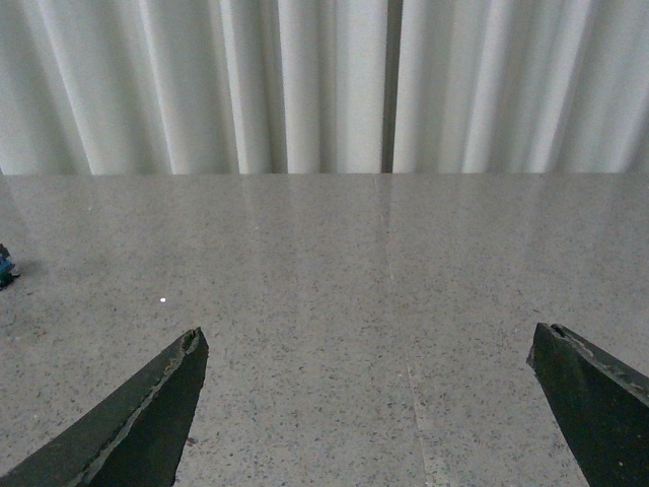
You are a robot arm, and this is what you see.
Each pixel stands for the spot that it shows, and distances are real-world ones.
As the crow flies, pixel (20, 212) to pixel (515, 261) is 25.5 in.
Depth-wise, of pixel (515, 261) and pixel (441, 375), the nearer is pixel (441, 375).
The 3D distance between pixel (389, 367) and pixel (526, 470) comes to 4.2 in.
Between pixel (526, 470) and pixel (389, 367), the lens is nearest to pixel (526, 470).
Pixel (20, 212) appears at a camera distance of 22.0 in.
